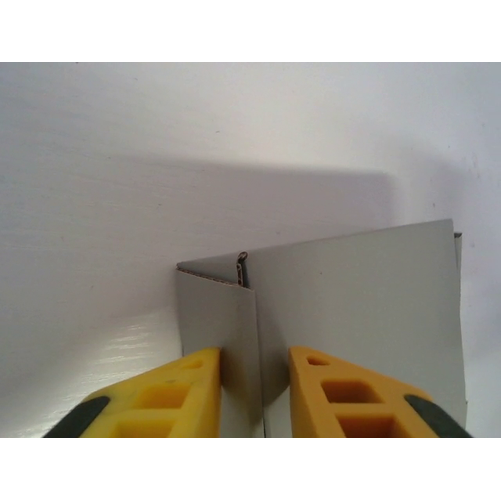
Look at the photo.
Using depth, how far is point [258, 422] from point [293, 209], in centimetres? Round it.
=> roughly 10 centimetres
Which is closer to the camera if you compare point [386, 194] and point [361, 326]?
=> point [361, 326]
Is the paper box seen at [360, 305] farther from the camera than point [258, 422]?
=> yes
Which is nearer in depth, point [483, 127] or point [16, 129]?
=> point [16, 129]
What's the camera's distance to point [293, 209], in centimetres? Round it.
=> roughly 15 centimetres
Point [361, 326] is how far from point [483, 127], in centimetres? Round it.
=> roughly 32 centimetres
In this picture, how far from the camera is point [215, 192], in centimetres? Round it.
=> roughly 12 centimetres
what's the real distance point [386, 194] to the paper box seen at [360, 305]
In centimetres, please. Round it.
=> roughly 13 centimetres
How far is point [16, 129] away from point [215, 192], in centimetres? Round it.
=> roughly 6 centimetres
